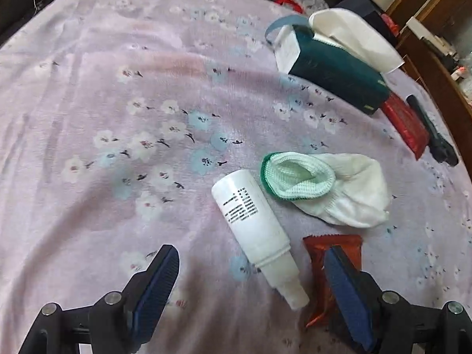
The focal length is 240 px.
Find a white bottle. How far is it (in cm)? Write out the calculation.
Position in the image: (254, 226)
Edges: (244, 253), (284, 230)
Apparent size = sqrt((284 - 244)^2 + (253 - 230)^2) = 46 px
Real size: about 2.9 cm
Distance = focal length * real size / apparent size = 240 * 2.9 / 46 = 15.1 cm
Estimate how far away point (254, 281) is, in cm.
15.4
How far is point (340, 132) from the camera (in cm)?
25.3
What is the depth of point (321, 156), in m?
0.169
